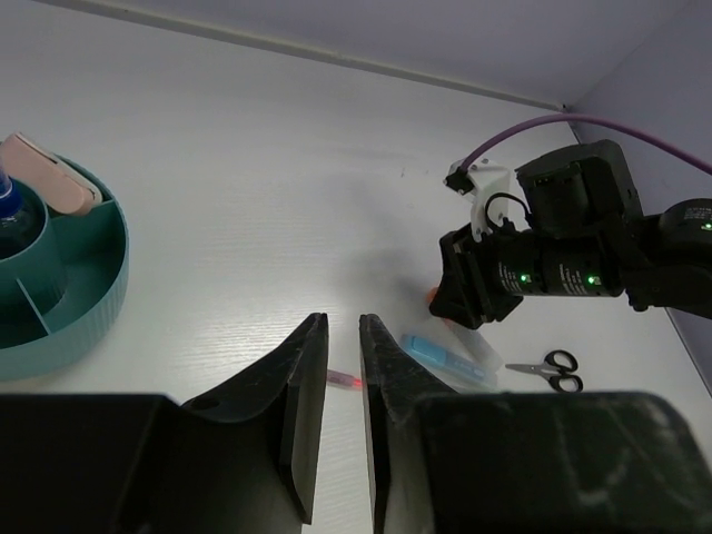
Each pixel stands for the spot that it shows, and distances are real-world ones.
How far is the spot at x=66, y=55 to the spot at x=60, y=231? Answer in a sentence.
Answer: The direct distance between the spot at x=66, y=55 and the spot at x=60, y=231 works out to 27.8 centimetres.
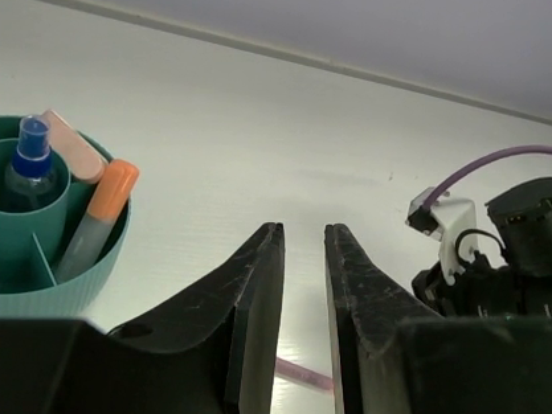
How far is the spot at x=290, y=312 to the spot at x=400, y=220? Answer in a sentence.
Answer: The direct distance between the spot at x=290, y=312 and the spot at x=400, y=220 works out to 20.5 centimetres.
